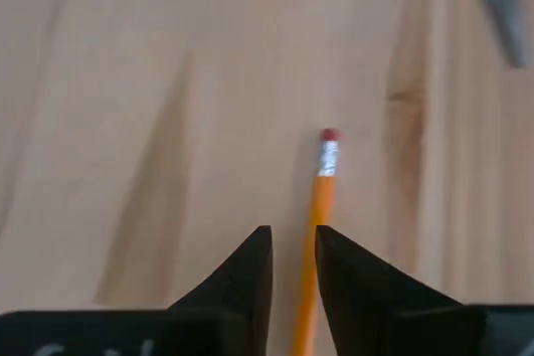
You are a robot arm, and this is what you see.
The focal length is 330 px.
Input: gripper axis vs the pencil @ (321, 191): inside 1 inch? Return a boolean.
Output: true
